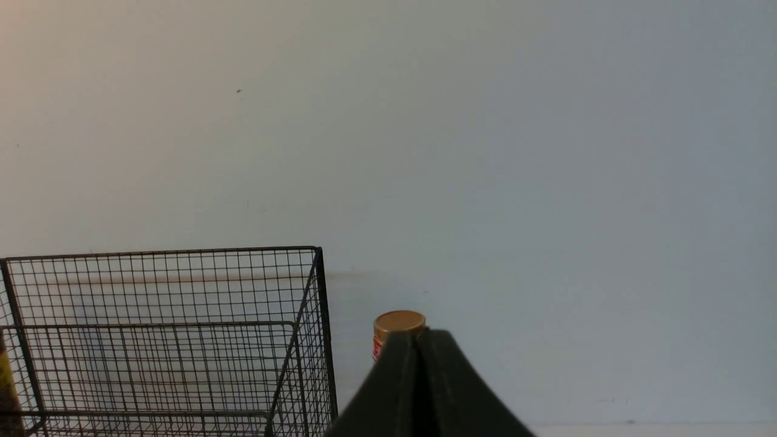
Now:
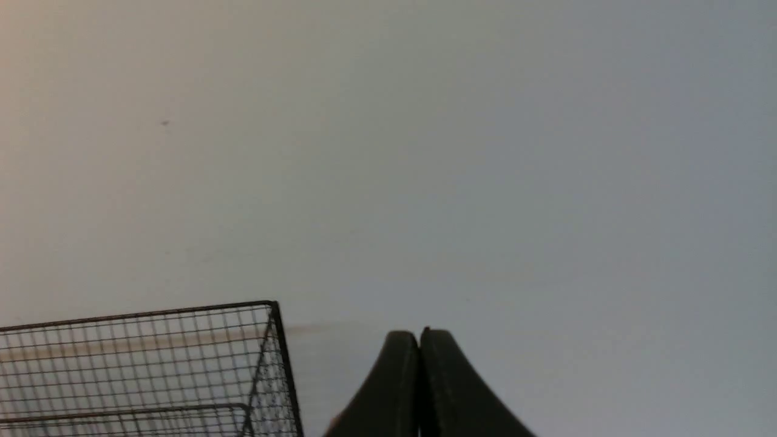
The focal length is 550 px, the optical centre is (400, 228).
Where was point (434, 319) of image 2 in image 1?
[454, 276]
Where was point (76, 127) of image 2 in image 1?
[165, 84]
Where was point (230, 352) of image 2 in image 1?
[278, 287]
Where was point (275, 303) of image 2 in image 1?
[320, 249]
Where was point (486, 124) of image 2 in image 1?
[515, 111]
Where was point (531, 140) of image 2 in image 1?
[552, 128]
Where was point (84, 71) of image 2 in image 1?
[176, 37]
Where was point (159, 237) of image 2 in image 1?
[226, 184]
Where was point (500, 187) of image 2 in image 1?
[522, 167]
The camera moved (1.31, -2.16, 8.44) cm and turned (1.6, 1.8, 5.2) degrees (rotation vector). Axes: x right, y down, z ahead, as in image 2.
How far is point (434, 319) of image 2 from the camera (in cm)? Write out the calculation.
Match in image 1: (454, 276)
Lens distortion: small
With the camera's turn undone = (454, 276) rotated by (-1.6, -1.8, -5.2) degrees = (442, 287)
Disparity in y = 287 − 319 = -32 px
Pixels from centre = 287 − 228 = 59 px
Depth = (focal length × move down − pixels from centre × move ahead) ÷ disparity = (550 × (-2.16) − 59 × 8.44) ÷ (-32) = (-1188 − 497.96) ÷ (-32) = -1685.96 ÷ (-32) = 52.7 cm
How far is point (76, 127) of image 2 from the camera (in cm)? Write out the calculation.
Match in image 1: (165, 84)
Lens distortion: small
With the camera's turn undone = (165, 84) rotated by (-1.6, -1.8, -5.2) degrees = (134, 121)
Disparity in x = 134 − 76 = 58 px
Pixels from centre = 134 − 400 = -266 px
Depth = (focal length × move right − pixels from centre × move ahead) ÷ disparity = (550 × 1.31 − (-266) × 8.44) ÷ 58 = (720.5 − (-2245.04)) ÷ 58 = 2965.54 ÷ 58 = 51.1 cm
